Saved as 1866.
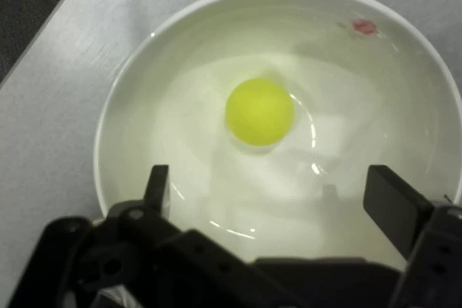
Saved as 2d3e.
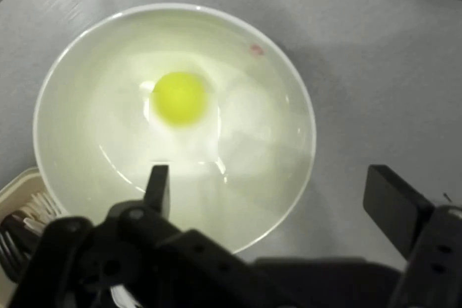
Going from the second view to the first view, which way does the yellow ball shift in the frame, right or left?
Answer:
right
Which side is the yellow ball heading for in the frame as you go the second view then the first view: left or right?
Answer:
right
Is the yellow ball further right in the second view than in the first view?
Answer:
no
